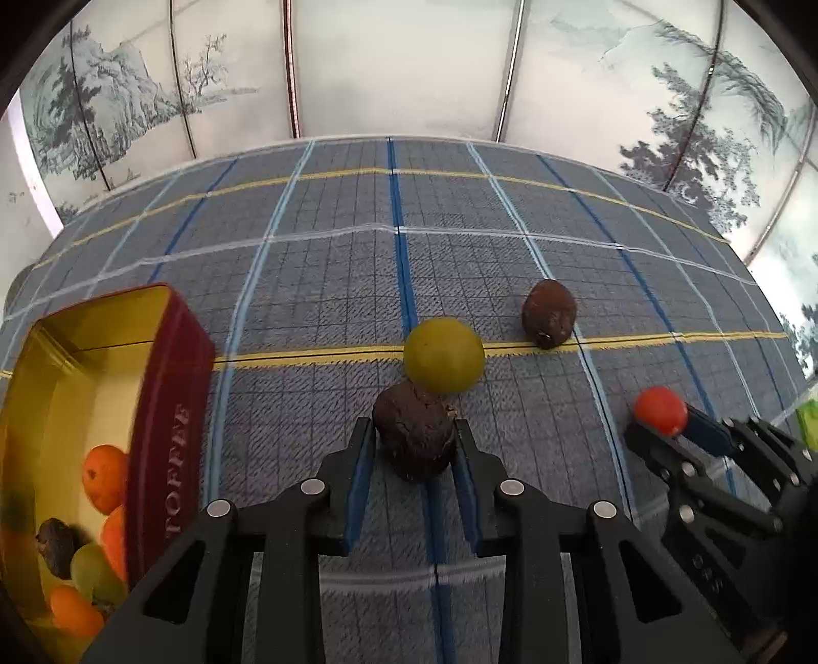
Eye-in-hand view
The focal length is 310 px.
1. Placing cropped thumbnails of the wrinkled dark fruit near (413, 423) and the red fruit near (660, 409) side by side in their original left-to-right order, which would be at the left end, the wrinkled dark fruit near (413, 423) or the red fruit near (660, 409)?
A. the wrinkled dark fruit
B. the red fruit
A
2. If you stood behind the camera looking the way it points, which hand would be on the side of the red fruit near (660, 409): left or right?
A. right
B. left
A
